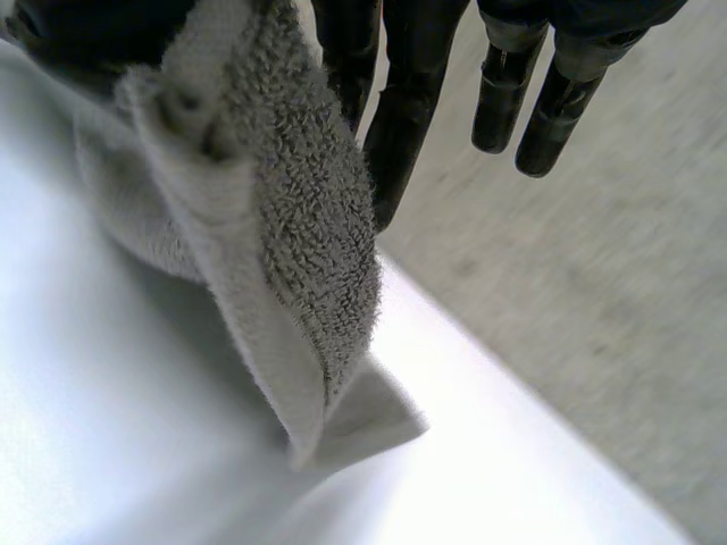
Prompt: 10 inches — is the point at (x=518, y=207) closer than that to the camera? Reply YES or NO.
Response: NO

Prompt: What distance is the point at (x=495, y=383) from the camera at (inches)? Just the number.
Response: 22.9

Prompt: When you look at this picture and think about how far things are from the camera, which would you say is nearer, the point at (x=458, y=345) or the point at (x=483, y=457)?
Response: point at (x=483, y=457)

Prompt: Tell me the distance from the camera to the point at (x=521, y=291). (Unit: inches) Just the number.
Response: 24.3

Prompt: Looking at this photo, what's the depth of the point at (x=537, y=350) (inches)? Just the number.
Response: 24.1

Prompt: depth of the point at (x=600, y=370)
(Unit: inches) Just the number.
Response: 22.7

